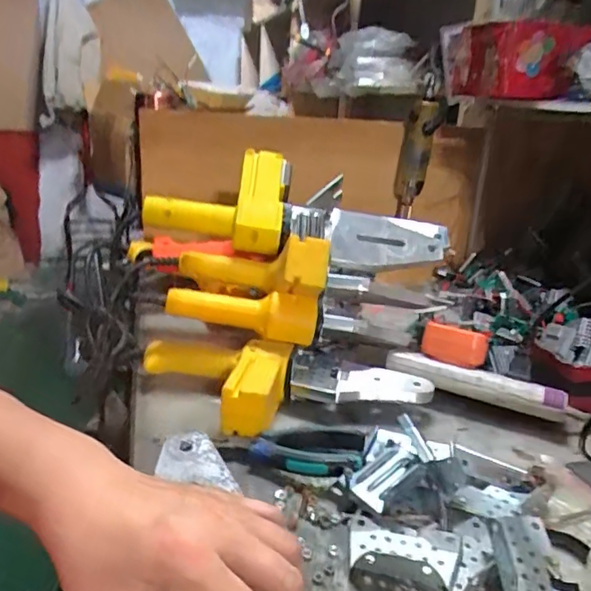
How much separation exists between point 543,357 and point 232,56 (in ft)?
7.223

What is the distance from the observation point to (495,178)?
2.982 ft

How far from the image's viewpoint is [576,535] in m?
0.384

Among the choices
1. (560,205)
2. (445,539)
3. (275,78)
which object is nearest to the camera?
(445,539)

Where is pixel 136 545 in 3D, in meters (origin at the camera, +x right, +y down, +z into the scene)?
(-0.070, 0.110, 0.233)

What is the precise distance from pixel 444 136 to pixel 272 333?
0.470m

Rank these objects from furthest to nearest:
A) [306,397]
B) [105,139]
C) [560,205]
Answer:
[105,139] > [560,205] > [306,397]

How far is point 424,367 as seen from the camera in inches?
21.17

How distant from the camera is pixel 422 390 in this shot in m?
0.508

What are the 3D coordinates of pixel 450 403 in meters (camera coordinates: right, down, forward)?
(0.154, 0.108, 0.526)

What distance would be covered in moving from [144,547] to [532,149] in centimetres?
78.9

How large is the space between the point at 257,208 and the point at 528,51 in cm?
42.3

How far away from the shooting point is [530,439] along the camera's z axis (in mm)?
497

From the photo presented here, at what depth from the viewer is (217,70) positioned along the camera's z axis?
2426mm

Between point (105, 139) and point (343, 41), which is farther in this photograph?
point (105, 139)

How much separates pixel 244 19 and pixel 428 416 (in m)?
2.199

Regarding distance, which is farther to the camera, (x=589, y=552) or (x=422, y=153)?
(x=422, y=153)

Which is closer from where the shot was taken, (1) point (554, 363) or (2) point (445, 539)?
(2) point (445, 539)

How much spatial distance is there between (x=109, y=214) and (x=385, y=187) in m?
2.239

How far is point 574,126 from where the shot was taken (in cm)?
67.8

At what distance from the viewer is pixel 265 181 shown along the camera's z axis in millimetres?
581

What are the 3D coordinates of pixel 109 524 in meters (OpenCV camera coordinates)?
(-0.085, 0.104, 0.241)

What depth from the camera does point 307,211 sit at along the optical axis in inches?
23.65
